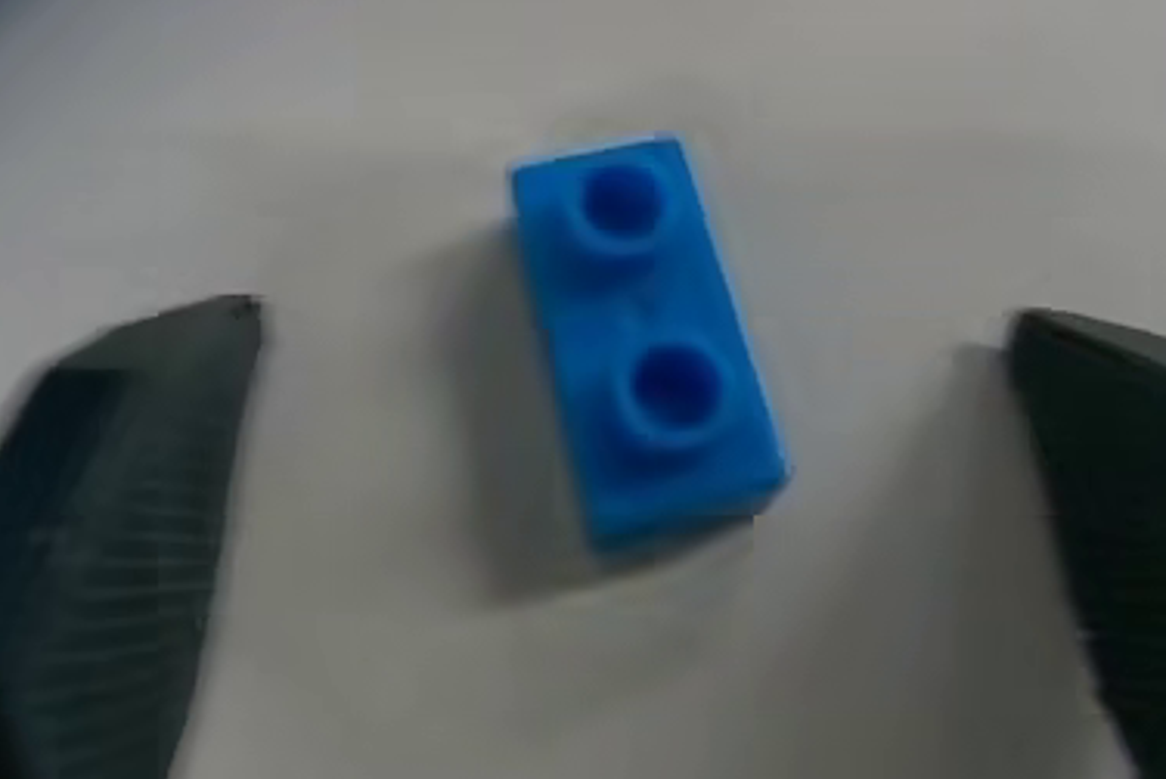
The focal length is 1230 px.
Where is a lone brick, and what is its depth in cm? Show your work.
Location: (637, 336)
Opposite edges: (603, 148), (694, 531)
Apparent size = √((694 - 603)² + (531 - 148)²) = 394 px
Physical size ≈ 3.2 cm
Distance from the camera = focal length · physical size / apparent size = 1230 · 3.2 / 394 = 10.0 cm
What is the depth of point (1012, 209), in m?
0.110
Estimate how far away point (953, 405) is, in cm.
10.5
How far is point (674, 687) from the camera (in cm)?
9.7
